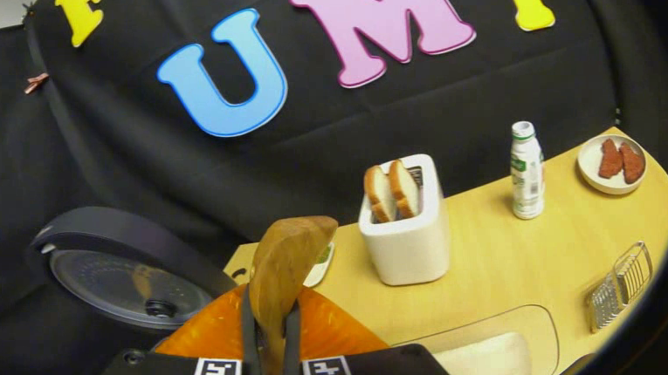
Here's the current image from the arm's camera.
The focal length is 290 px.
**Question:** Pixel (172, 149) nearer to the lens than pixel (384, 247)? Answer yes or no.
**Answer:** No

**Question:** Not the pixel distance, the real one: how far is pixel (78, 330) from pixel (458, 121)?
**Answer:** 1539 mm

**Question:** At what distance from the camera does pixel (447, 180) appear?
**Answer:** 753 mm

